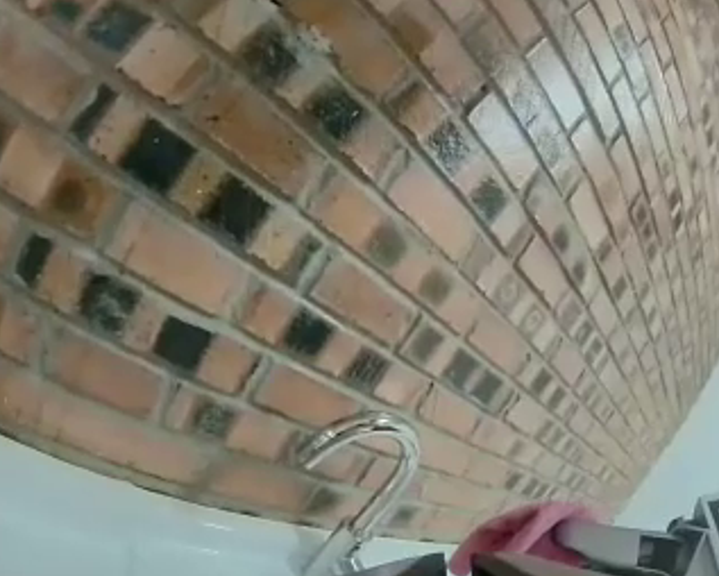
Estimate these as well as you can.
Which is closer: the spot at (643, 309), the faucet at pixel (404, 463)? Format: JSON
=> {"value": "faucet at pixel (404, 463)"}
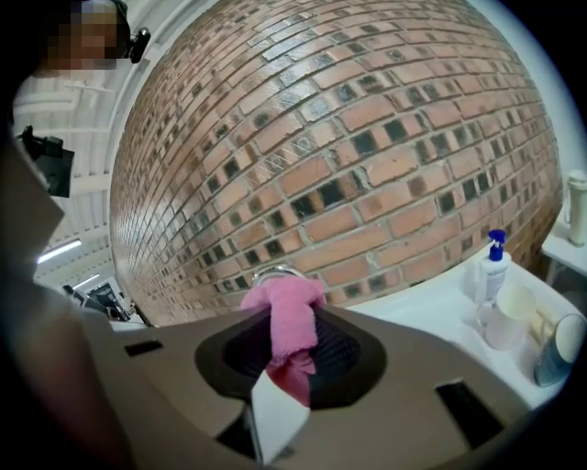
Which is closer: the spot at (261, 257), the spot at (307, 325)? Format: JSON
=> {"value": "spot at (307, 325)"}
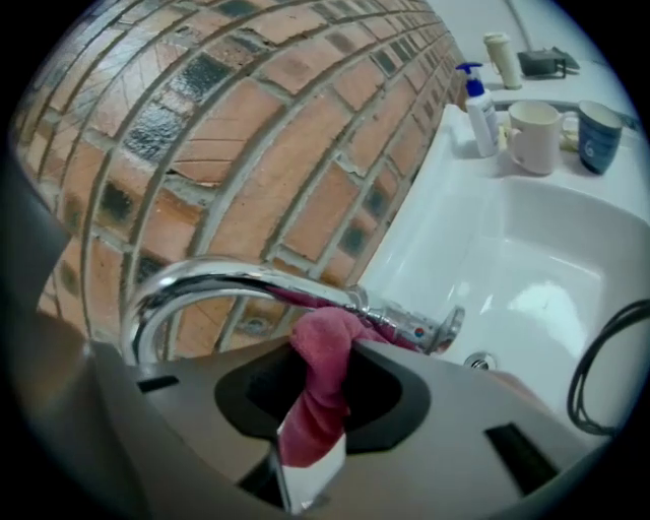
Which is closer: the chrome faucet at pixel (234, 279), the spot at (355, 121)? Format: JSON
=> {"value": "chrome faucet at pixel (234, 279)"}
